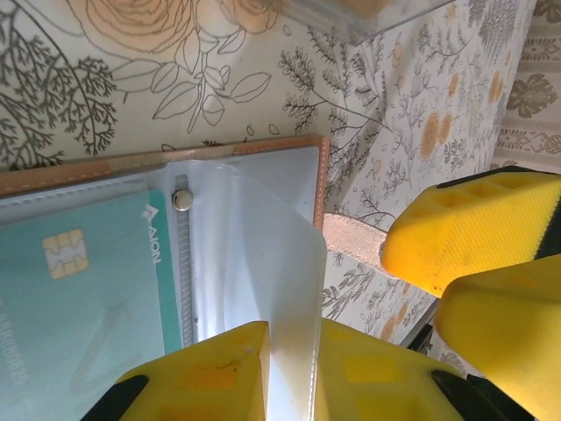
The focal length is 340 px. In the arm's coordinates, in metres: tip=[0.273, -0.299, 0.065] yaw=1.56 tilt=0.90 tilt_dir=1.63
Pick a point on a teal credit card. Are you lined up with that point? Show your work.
Teal credit card: pixel (88, 304)
Where the gripper would land if it went straight down: (194, 282)
Gap right in the picture: about -0.033 m
Gap up in the picture: about 0.010 m (as if seen from straight overhead; perspective puts the point's pixel below the landing spot)
Picture right, in the arm's axes = (cos(yaw), sin(yaw)) = (cos(1.56), sin(1.56)) = (0.011, 1.000)
Picture up, in the arm's axes = (-sin(yaw), cos(yaw)) = (-1.000, 0.011)
Move = gap right * picture right + gap up * picture up = -0.033 * (0.011, 1.000) + 0.010 * (-1.000, 0.011) = (-0.010, -0.033) m
New position = tip + move = (0.273, -0.299) + (-0.010, -0.033) = (0.263, -0.332) m
Distance to move = sqrt((-0.010)^2 + (-0.033)^2) = 0.034 m
Lined up (within 0.02 m)? 0.034 >= 0.02, so no
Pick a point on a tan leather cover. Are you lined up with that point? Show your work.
Tan leather cover: pixel (74, 173)
Where the gripper would land if it went straight down: (194, 282)
Gap right in the picture: about -0.026 m
Gap up in the picture: about 0.045 m
Picture right, in the arm's axes = (cos(yaw), sin(yaw)) = (cos(1.56), sin(1.56)) = (0.011, 1.000)
Picture up, in the arm's axes = (-sin(yaw), cos(yaw)) = (-1.000, 0.011)
Move = gap right * picture right + gap up * picture up = -0.026 * (0.011, 1.000) + 0.045 * (-1.000, 0.011) = (-0.045, -0.026) m
New position = tip + move = (0.273, -0.299) + (-0.045, -0.026) = (0.228, -0.325) m
Distance to move = sqrt((-0.045)^2 + (-0.026)^2) = 0.052 m
Lined up (within 0.02 m)? 0.052 >= 0.02, so no
